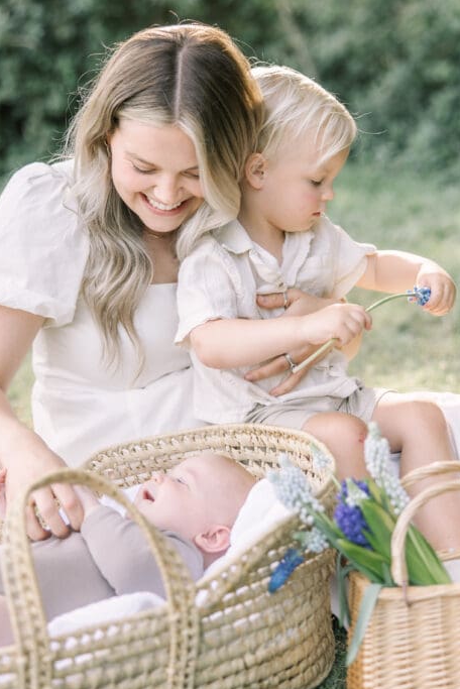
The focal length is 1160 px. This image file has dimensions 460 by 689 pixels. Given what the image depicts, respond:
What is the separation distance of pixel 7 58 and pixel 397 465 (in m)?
7.78

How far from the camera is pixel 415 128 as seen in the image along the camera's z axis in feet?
30.1

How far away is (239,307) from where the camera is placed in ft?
8.76

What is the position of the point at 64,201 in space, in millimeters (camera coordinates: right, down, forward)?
(-386, -333, 2691)

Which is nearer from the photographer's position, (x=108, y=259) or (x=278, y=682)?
(x=278, y=682)

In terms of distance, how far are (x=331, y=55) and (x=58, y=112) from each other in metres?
2.35

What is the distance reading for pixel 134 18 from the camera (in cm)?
998

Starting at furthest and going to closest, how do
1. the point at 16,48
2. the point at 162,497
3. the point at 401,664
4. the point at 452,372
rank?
the point at 16,48 → the point at 452,372 → the point at 162,497 → the point at 401,664

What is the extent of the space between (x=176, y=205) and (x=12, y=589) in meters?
1.01

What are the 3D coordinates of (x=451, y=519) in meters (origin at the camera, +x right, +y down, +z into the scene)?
(0.45, 0.36, 2.39)

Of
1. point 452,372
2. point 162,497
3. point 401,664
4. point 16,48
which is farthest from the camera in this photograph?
point 16,48

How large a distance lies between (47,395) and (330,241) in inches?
31.0

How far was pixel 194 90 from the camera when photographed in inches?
98.4

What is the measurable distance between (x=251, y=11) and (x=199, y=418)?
799 cm

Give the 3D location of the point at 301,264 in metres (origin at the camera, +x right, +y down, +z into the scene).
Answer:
(0.17, -0.19, 2.79)

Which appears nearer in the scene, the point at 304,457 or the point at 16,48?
the point at 304,457

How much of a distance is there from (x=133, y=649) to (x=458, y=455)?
1014mm

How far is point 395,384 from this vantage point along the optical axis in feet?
14.9

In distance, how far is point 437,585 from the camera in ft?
6.67

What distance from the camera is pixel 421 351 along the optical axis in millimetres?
4948

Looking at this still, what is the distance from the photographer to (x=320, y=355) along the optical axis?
2.54 m

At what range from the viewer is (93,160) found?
2698 millimetres
